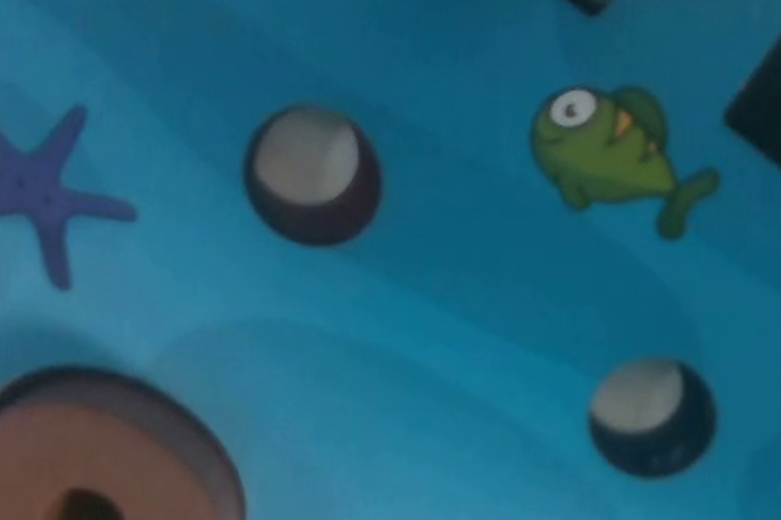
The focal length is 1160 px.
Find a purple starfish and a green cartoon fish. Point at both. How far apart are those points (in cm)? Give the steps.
Purple starfish: at (35, 189), depth ≈ 11.7 cm
Green cartoon fish: at (606, 145), depth ≈ 11.5 cm
Gap across the image ≈ 5.7 cm
Depth gap = 11.7 - 11.5 = 0.2 cm
Total distance = √(gap across the image² + depth gap²) = √(5.7² + 0.2²) = 5.7 cm
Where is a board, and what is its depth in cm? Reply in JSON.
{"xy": [443, 463], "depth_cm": 12.6}
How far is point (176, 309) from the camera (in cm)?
12.1
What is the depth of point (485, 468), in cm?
12.6
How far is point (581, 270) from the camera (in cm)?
11.9
